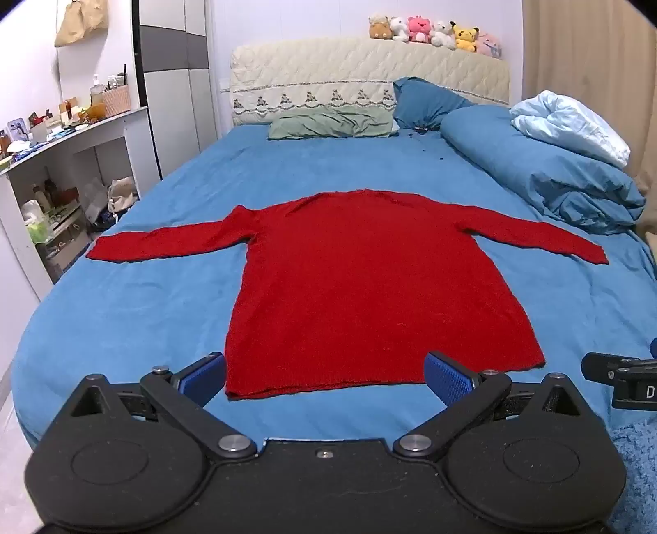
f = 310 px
- Compute the depth difference, pixel x=487, y=105 minus pixel x=300, y=281. Answer in m. Round it.
- My estimate is 0.61 metres.
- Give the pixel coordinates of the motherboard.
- The camera can't see the motherboard from here.
- Give me the range from the camera to the red knit sweater @ x=369, y=283. Answer in m. Round it.
- About 0.43 metres from the camera.
- Pixel x=239, y=145 or the rolled blue duvet, farther from camera?
- Pixel x=239, y=145 sits farther back.
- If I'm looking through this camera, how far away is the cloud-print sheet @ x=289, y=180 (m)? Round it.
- I don't see any cloud-print sheet in this image.
